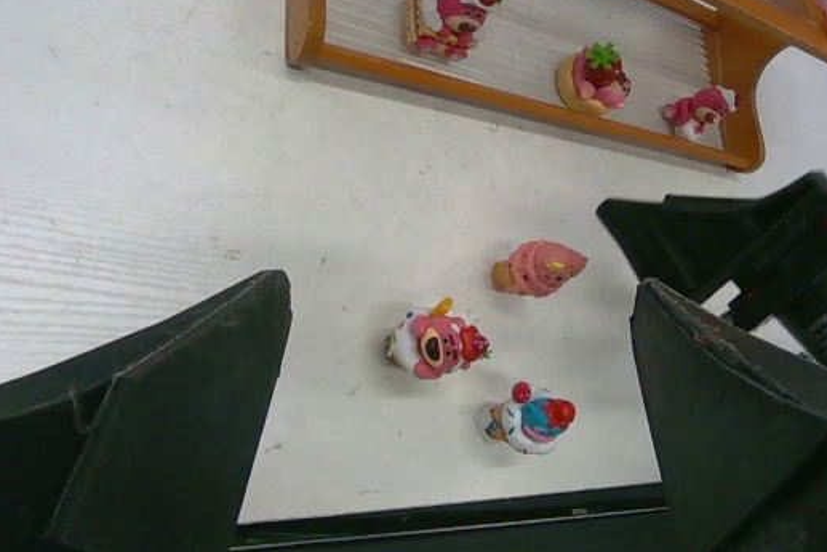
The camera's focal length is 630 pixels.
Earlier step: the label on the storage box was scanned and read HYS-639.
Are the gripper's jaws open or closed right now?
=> Open
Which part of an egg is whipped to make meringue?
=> The egg white
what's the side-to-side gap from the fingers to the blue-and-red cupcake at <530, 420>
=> 0.03 m right
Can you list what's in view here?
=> Small dessert-themed figurines, a display rack, a white surface, black gripper jaws
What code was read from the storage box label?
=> HYS-639
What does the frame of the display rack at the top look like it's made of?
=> The frame looks like it is made of brown wood.
